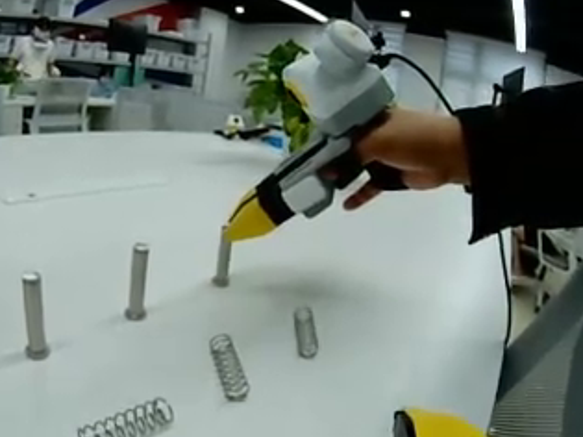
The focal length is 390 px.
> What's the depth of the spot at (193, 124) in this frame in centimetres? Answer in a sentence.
That's 238.0 cm.
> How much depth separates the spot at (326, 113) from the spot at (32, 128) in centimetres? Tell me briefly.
Estimated 219.4 cm.
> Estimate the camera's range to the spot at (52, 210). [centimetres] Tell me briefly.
Close to 43.9 cm.
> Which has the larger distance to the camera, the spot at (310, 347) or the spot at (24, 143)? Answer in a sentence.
The spot at (24, 143) sits farther back.
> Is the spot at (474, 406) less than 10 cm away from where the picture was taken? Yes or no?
No.
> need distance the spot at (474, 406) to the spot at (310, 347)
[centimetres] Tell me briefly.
Best guess: 14.4 cm.
